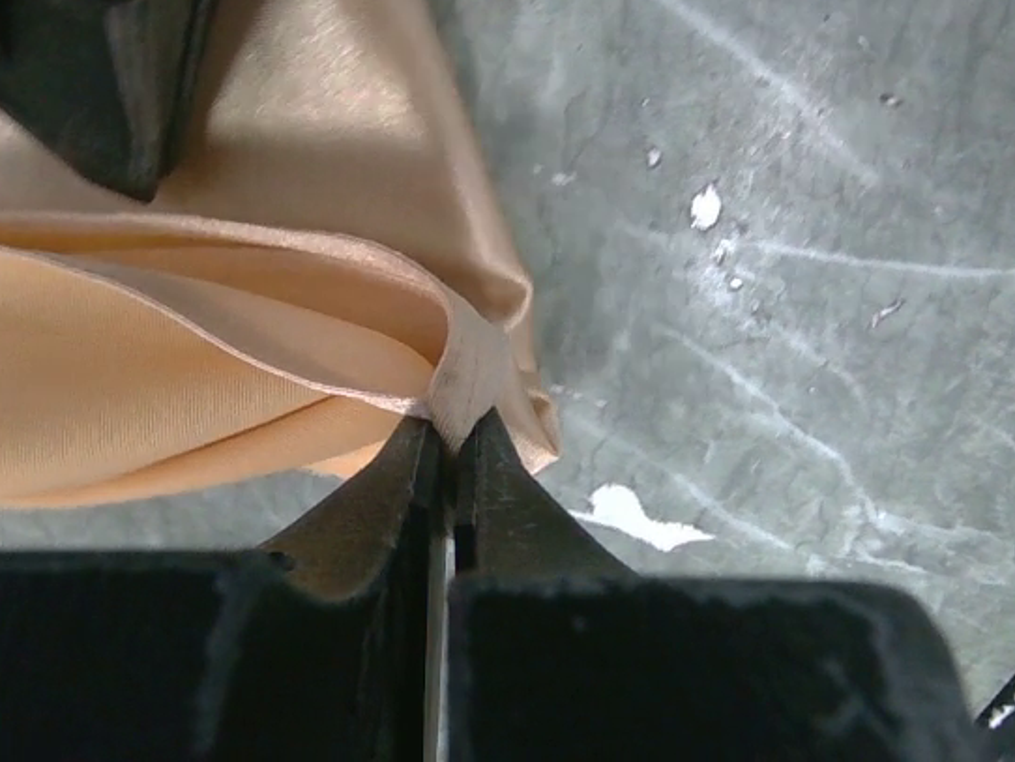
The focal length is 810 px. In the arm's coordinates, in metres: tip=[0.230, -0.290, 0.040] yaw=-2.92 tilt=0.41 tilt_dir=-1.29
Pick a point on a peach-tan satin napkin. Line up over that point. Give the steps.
Peach-tan satin napkin: at (2, 339)
Spot straight below the gripper: (470, 339)
Offset right in the image ≈ -0.097 m
Offset up in the image ≈ 0.002 m
Image right, in the arm's axes = (cos(yaw), sin(yaw)) = (cos(-2.92), sin(-2.92)) = (-0.976, -0.220)
Image up, in the arm's axes = (-sin(yaw), cos(yaw)) = (0.220, -0.976)
Move = offset right × image right + offset up × image up = -0.097 × (-0.976, -0.220) + 0.002 × (0.220, -0.976) = (0.095, 0.019) m
Target = tip + move = (0.230, -0.290) + (0.095, 0.019) = (0.325, -0.271) m
Distance to move = √(0.095² + 0.019²) = 0.097 m
Lined up already (within 0.02 m)? 0.097 ≥ 0.02, so no
